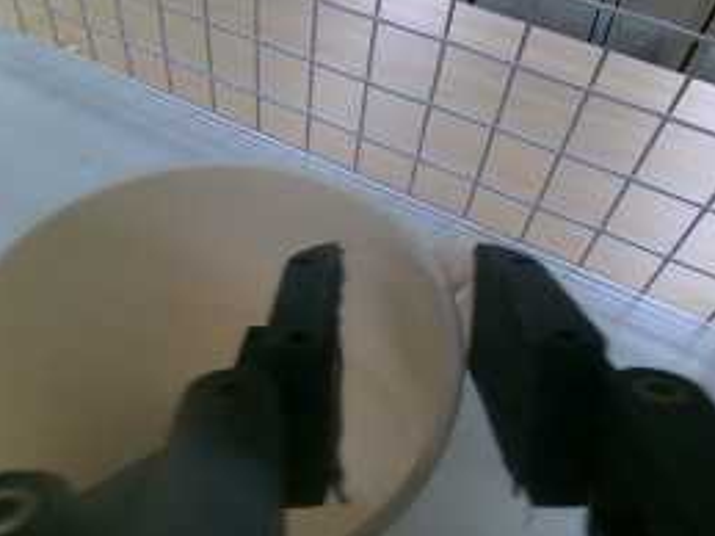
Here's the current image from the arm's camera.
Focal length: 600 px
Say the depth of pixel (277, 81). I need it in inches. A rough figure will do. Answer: 13
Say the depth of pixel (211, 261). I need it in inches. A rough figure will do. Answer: 5
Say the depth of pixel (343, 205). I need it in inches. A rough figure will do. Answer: 5
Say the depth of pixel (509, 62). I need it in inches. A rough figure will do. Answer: 8
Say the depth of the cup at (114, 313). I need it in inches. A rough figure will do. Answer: 5
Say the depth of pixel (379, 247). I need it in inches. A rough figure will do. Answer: 4
